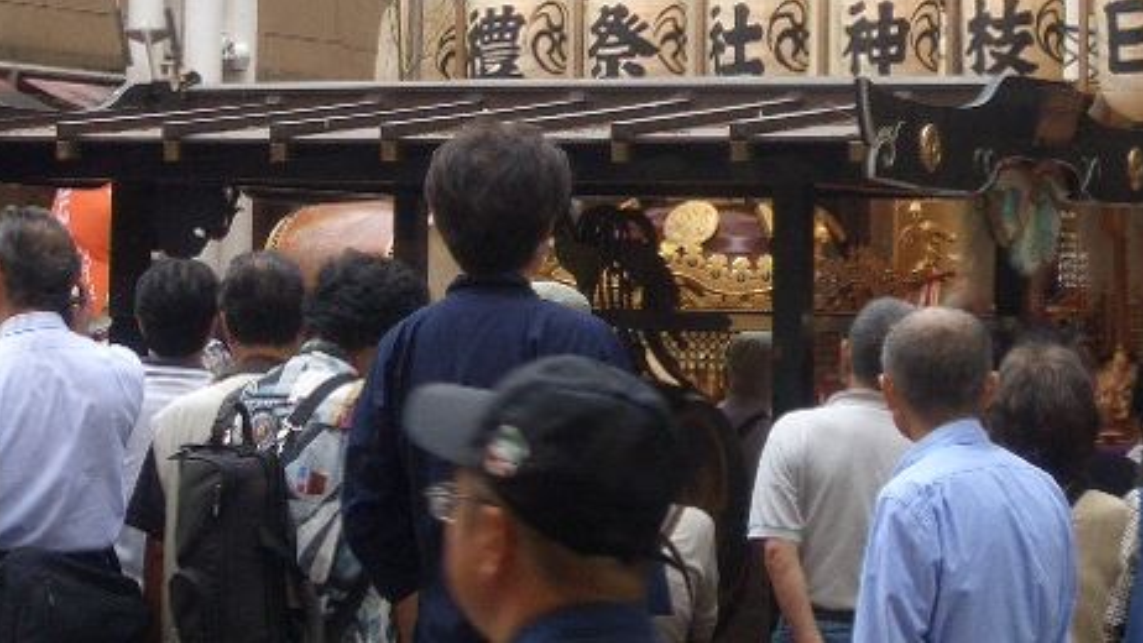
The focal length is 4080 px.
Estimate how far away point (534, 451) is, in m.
3.66
